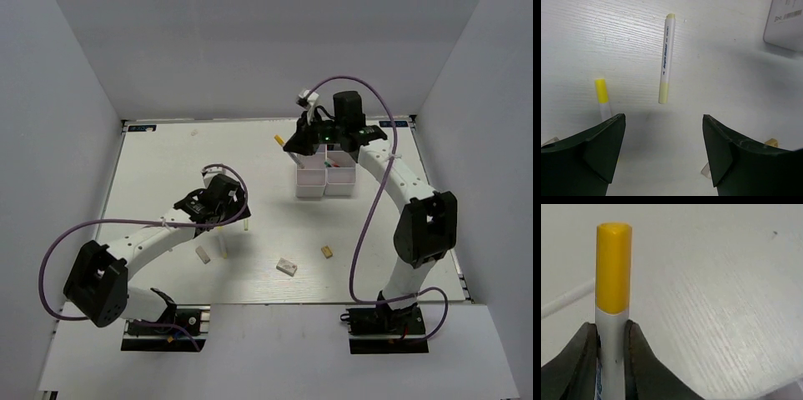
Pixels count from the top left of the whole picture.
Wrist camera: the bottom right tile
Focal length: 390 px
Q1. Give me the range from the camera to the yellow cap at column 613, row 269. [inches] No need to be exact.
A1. approximately 5 inches

